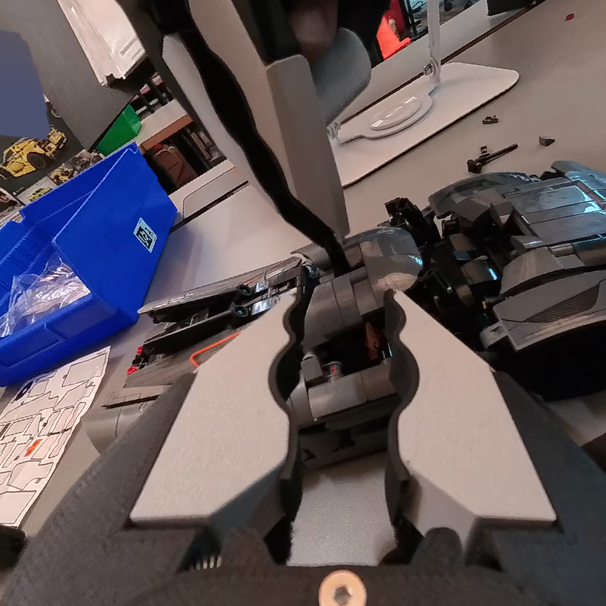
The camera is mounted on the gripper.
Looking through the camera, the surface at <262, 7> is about 12.3cm away.
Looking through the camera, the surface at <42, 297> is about 49.8cm away.
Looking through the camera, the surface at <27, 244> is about 59.3cm away.
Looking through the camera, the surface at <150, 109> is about 238.1cm away.
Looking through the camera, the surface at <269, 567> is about 5.0cm away.
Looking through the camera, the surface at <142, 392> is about 19.0cm away.
